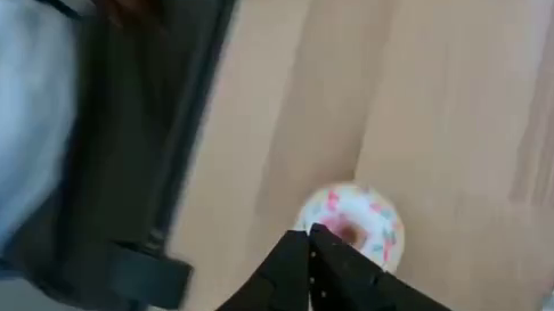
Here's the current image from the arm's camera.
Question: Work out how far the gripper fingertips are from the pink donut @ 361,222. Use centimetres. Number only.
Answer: 4

